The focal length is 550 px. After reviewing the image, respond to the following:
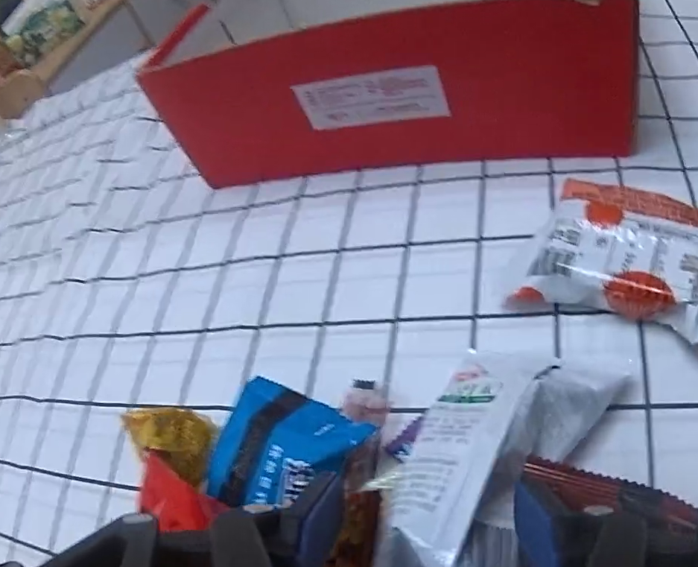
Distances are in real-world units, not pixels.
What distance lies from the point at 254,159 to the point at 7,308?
26.5 centimetres

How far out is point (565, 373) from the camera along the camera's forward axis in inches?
7.77

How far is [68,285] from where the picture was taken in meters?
0.393

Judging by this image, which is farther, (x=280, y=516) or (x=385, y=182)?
(x=385, y=182)

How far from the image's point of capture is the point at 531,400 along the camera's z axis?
17.6cm

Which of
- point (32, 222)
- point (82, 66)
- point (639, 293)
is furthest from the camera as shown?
point (82, 66)

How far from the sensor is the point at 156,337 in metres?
0.322

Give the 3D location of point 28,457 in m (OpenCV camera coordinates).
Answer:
(-0.214, 0.103, 0.307)

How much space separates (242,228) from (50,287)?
0.186m

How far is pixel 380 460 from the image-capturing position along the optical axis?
22.5 cm

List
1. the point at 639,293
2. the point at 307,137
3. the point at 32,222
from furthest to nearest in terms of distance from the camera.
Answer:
the point at 32,222, the point at 307,137, the point at 639,293

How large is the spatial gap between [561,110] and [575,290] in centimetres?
10.5

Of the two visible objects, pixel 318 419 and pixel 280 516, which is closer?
pixel 280 516

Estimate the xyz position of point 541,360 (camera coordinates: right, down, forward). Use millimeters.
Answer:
(80, 31, 219)

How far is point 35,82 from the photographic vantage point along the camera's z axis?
2.303 feet

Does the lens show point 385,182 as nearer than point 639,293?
No

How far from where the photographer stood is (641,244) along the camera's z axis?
0.697ft

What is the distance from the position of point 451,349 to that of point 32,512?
0.269 meters

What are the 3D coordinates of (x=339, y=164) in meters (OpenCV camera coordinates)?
(-0.007, -0.074, 0.341)

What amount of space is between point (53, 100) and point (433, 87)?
25.61 inches

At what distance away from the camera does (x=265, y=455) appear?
21.0 cm

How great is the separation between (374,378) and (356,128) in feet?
0.480

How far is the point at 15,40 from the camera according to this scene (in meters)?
0.808
